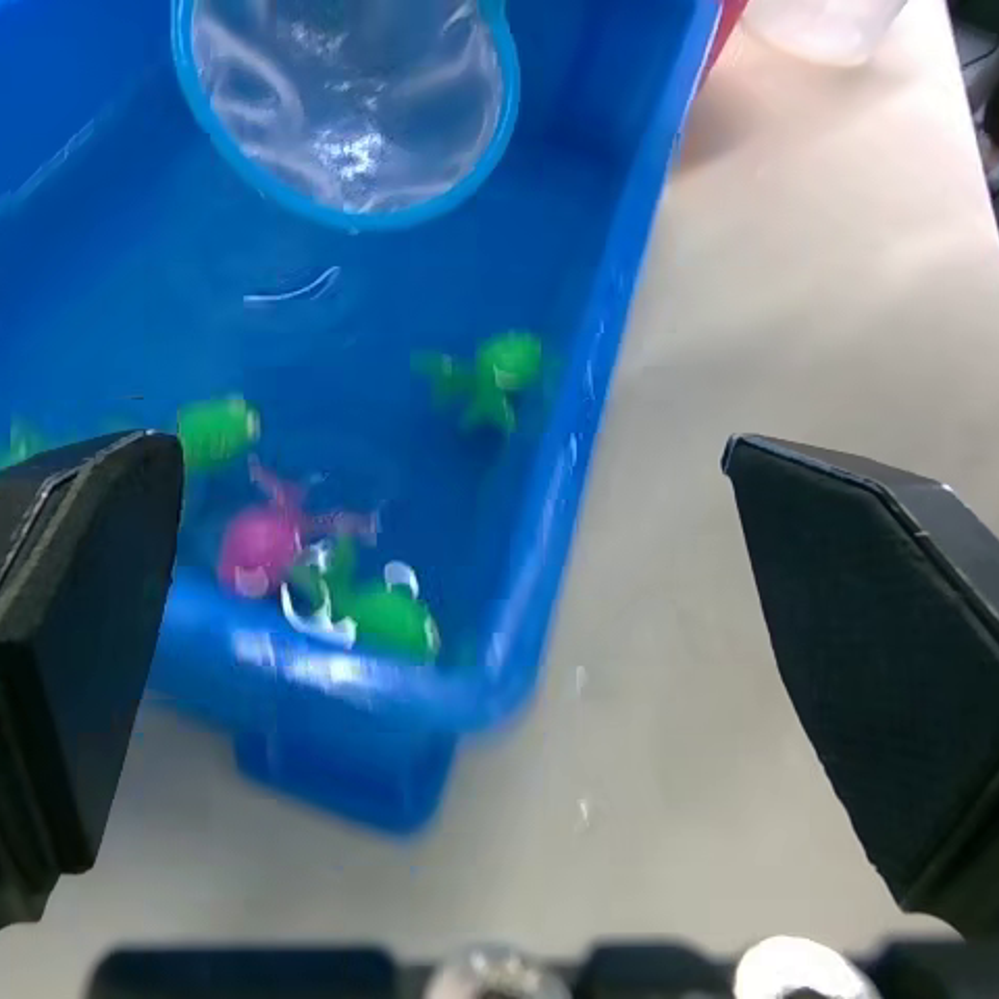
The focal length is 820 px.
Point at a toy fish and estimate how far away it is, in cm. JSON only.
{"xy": [508, 359], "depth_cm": 22.5}
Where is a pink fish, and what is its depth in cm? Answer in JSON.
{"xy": [269, 531], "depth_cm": 19.4}
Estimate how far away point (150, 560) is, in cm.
8.6
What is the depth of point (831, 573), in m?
0.079
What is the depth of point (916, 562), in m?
0.067
